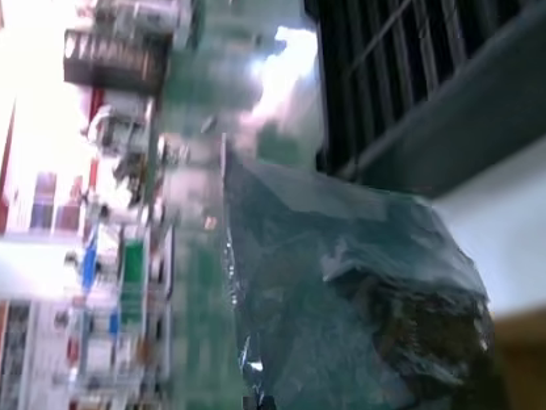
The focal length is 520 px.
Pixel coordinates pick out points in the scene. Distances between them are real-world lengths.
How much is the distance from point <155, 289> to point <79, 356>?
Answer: 1.24 m
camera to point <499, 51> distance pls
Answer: 0.40 m
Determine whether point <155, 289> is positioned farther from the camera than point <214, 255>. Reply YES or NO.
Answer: YES
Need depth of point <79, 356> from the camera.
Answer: 6.18 m
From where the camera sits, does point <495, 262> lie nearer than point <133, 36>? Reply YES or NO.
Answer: YES
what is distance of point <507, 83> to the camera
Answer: 0.44 m
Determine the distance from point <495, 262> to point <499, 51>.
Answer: 0.26 m
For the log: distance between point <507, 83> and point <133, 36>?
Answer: 6.79 m
